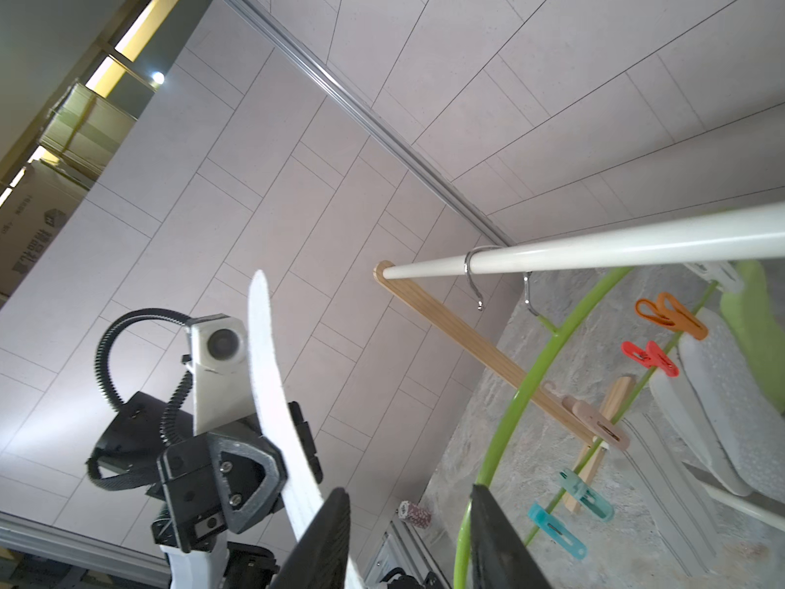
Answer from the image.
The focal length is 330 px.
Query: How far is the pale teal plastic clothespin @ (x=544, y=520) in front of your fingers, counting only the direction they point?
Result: 11.1cm.
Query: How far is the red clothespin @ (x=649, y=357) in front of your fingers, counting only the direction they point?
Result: 17.9cm.
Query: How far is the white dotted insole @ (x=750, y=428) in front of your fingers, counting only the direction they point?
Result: 16.8cm.
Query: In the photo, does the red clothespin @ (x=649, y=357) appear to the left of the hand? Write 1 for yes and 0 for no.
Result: 0
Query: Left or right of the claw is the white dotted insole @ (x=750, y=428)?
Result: Right.
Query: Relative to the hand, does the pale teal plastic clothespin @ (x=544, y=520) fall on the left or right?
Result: Right.
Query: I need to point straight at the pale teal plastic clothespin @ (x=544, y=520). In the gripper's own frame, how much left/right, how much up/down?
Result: Right by 11.6cm; down by 17.8cm.
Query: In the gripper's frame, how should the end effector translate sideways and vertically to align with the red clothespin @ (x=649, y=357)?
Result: Right by 21.2cm; down by 7.2cm.
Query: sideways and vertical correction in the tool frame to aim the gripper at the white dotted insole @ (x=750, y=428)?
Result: Right by 32.0cm; down by 13.7cm.
